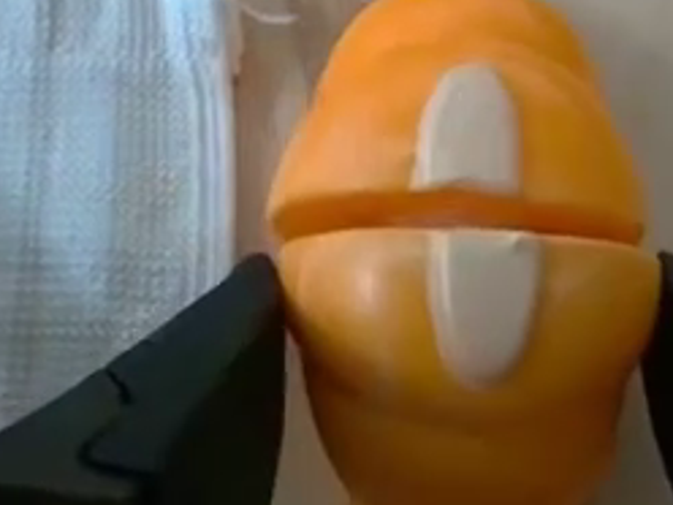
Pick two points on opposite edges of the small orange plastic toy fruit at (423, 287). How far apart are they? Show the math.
Physical size ≈ 3.9 cm
Edges: (292, 322), (641, 230)
Apparent size = √((641 − 292)² + (322 − 230)²) = 361 px
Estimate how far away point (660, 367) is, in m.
0.10
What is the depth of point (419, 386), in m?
0.09
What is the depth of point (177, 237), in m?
0.12
